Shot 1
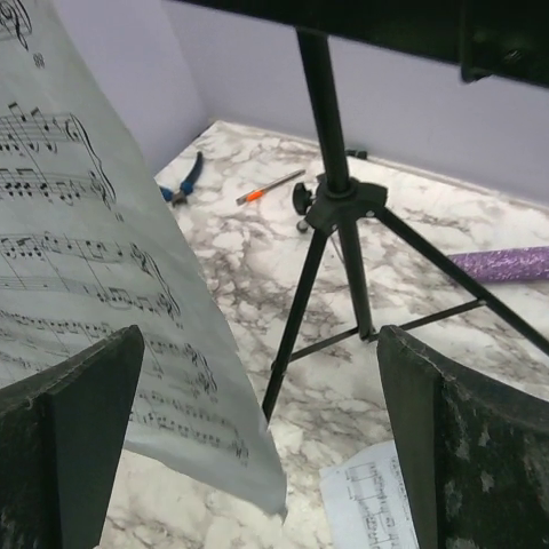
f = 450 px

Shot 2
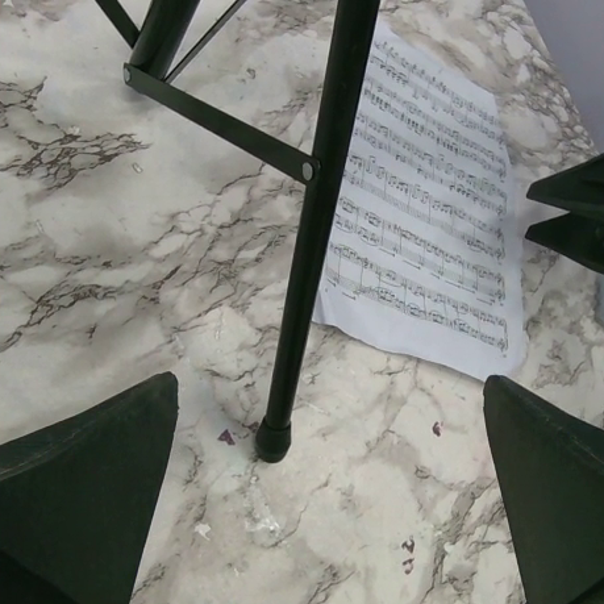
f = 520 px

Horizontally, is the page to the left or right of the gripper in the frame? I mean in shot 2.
Right
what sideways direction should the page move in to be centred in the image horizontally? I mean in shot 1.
Right
